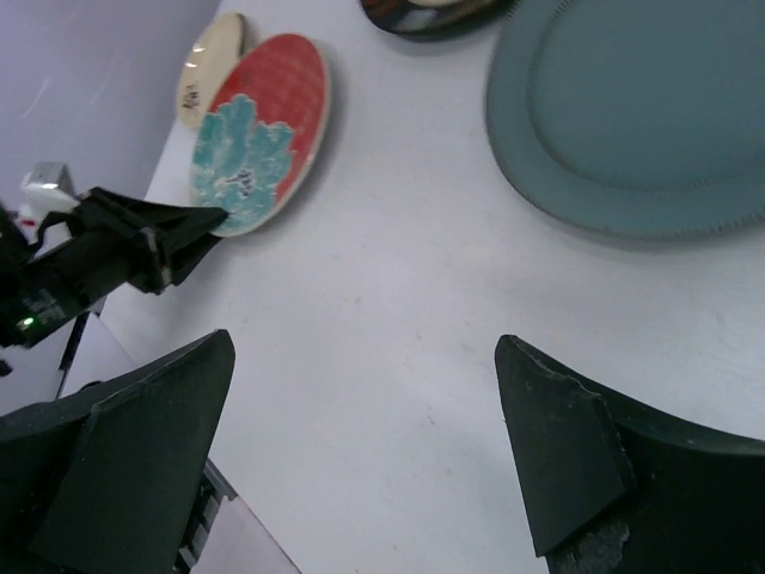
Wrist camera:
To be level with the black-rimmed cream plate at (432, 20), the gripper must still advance 300 mm.
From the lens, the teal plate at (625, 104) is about 260 mm away.
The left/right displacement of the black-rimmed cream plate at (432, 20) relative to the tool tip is 41 mm to the right.
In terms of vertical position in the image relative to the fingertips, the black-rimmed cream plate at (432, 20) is further up.
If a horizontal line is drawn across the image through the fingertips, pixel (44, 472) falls below it.
